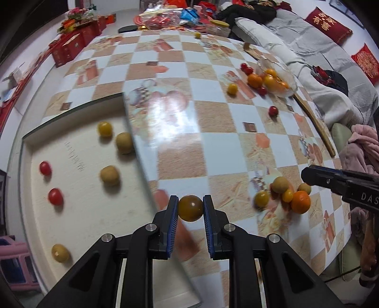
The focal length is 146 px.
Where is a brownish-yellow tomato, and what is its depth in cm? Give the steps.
Position in the image: (190, 208)
Endpoints: (190, 194), (190, 222)
Span in the image = 222 − 194 = 28 px
Actual span ≈ 2.3 cm
Distance = focal length × actual span / span in the image = 146 × 2.3 / 28 = 12.0 cm
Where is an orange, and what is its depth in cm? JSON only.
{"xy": [301, 202], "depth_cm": 17.3}
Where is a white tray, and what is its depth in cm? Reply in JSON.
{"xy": [95, 209], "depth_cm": 14.6}
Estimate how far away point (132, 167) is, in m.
0.18
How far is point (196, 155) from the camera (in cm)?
20.2
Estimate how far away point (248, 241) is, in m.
0.07
